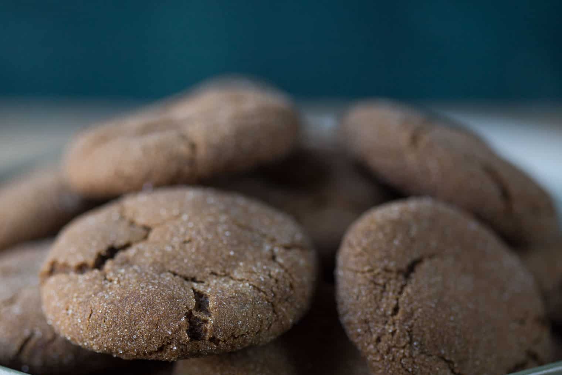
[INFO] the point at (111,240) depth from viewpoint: 9 in.
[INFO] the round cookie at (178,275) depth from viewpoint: 9 in.
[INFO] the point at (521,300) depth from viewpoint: 9 in.
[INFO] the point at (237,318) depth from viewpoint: 8 in.
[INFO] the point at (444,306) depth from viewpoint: 9 in.
